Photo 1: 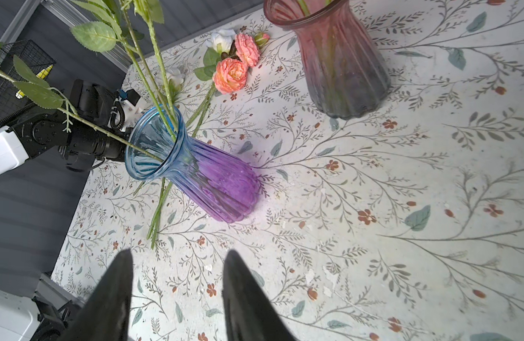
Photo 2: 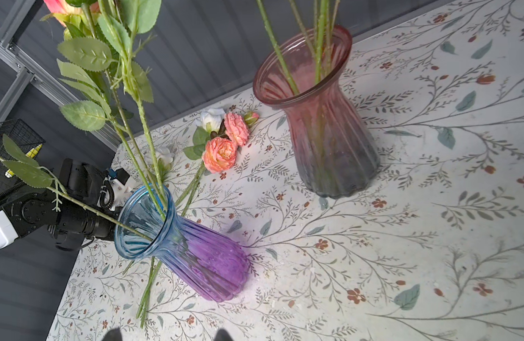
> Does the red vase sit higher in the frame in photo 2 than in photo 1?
No.
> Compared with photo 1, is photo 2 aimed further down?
No.
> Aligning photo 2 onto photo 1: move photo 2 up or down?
Up.
